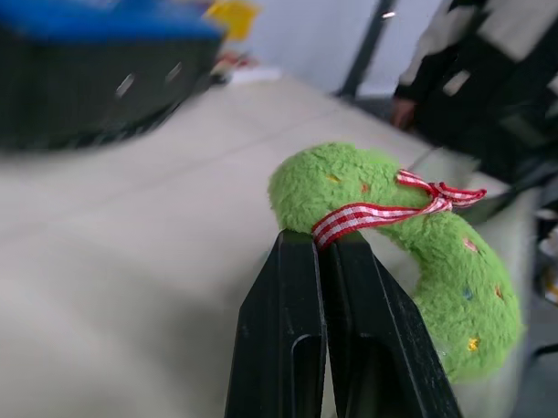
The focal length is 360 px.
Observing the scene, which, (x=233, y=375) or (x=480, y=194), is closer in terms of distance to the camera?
(x=233, y=375)

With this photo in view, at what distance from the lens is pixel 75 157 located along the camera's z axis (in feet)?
1.204

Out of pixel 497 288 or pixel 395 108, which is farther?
pixel 395 108

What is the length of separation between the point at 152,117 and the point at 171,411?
347 millimetres

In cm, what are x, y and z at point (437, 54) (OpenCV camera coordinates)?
(38.6, -37.6, 86.3)

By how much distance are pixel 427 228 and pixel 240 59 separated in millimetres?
819

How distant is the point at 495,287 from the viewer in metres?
0.094

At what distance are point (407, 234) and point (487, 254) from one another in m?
0.022

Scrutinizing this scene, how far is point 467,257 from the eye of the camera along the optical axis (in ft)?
0.314

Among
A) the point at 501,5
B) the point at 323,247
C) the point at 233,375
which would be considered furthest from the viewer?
the point at 501,5

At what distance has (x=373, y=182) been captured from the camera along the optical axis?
9.6 centimetres

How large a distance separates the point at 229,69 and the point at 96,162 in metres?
0.369

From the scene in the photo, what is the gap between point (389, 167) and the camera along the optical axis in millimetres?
99

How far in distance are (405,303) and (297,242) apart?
0.091ft

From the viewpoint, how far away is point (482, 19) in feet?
2.666

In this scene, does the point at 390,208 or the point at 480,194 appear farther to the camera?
the point at 480,194

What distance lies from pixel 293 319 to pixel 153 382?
7.76 inches

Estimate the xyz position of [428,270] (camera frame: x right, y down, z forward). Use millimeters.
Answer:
(42, 17, 99)

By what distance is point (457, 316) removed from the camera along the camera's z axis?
0.296 feet

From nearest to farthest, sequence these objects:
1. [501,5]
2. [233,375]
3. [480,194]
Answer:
1. [233,375]
2. [480,194]
3. [501,5]

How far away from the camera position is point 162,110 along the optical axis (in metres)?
0.464

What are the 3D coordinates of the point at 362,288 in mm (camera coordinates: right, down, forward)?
(16, 15, 67)

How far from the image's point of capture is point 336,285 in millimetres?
71
